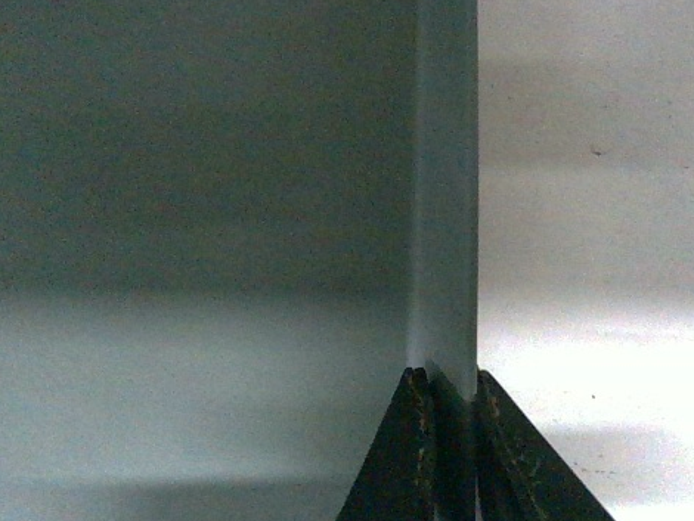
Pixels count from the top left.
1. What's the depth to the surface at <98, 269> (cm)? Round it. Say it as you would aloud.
Eleven centimetres
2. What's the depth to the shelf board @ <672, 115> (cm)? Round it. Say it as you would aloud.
Thirteen centimetres
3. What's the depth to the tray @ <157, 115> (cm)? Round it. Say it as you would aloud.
Twelve centimetres
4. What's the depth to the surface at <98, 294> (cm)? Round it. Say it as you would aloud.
Eleven centimetres
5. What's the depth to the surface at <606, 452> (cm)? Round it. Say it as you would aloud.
Eleven centimetres
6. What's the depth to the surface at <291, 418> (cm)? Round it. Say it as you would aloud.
Eleven centimetres
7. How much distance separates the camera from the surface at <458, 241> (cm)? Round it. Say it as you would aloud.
Ten centimetres
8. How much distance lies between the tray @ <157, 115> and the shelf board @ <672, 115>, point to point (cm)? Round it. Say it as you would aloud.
Eleven centimetres
